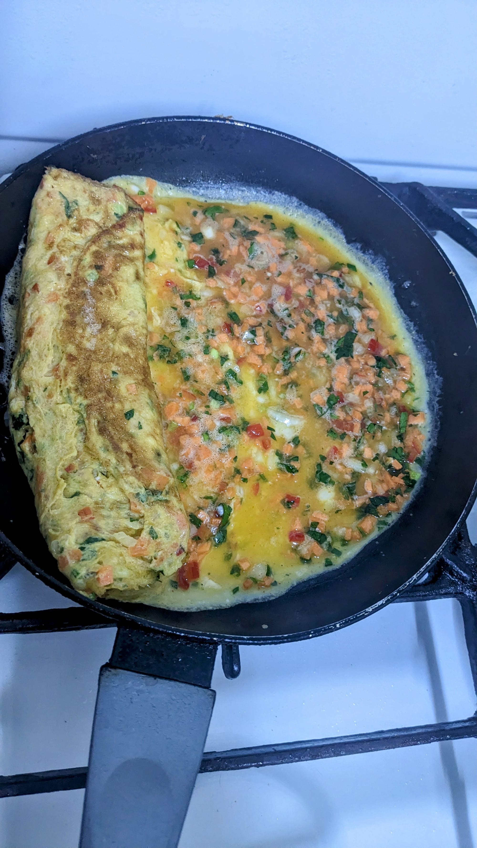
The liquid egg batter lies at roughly 32 cm from the camera.
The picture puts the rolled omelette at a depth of 26 cm.
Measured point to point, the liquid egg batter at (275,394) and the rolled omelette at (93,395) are 10 cm apart.
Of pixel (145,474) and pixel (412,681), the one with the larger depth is pixel (412,681).
